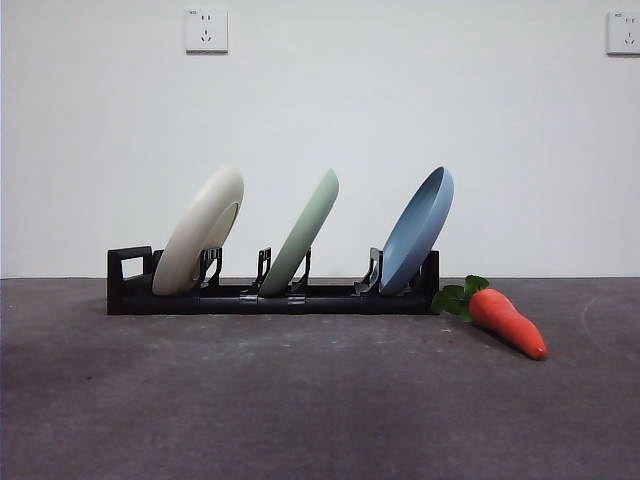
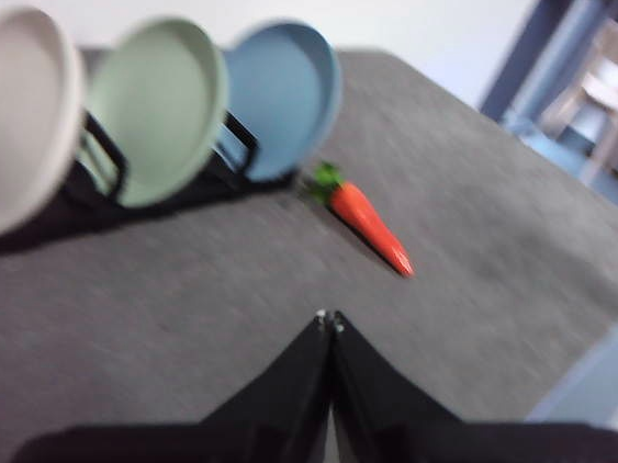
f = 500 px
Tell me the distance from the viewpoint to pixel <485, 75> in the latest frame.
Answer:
~1644 millimetres
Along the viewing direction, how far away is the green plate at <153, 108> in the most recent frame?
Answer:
~531 millimetres
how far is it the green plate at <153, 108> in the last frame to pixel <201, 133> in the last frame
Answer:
~80 millimetres
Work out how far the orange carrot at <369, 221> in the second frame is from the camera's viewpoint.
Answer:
~588 millimetres
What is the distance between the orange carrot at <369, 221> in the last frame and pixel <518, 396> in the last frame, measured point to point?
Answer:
~244 millimetres
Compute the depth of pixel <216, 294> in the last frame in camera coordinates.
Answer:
~475 millimetres
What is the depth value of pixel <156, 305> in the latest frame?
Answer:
~449 millimetres
